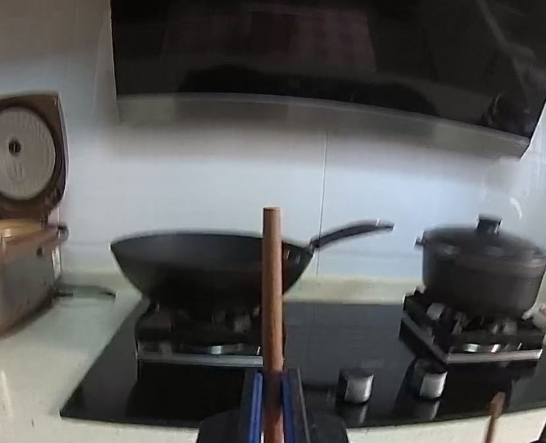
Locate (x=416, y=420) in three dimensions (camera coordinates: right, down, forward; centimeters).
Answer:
(16.9, 22.6, 41.1)

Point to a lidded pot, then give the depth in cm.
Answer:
(481, 264), 55.5 cm

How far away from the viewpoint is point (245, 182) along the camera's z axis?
885 mm

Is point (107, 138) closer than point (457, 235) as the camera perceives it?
No

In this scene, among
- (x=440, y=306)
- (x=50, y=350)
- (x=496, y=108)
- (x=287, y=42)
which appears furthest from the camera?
(x=496, y=108)

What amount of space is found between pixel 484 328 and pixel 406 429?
0.891 ft

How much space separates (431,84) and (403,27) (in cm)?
13.1

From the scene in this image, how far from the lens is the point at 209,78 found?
2.389 ft

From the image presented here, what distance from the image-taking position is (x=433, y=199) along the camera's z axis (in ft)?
3.027

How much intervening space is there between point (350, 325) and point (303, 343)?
0.131 meters

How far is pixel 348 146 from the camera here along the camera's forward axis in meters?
0.891

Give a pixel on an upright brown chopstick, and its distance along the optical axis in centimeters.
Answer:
(272, 311), 13.0 centimeters

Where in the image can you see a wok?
(208,264)

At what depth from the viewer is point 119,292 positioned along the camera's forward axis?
2.708ft

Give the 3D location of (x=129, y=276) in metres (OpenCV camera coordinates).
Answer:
(-0.204, 0.074, 0.551)

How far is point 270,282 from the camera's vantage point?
0.433 ft

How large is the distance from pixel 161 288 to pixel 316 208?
46.2 cm

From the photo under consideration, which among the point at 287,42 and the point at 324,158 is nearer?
the point at 287,42

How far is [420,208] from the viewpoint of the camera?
3.030 ft

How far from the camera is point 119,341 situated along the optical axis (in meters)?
0.581
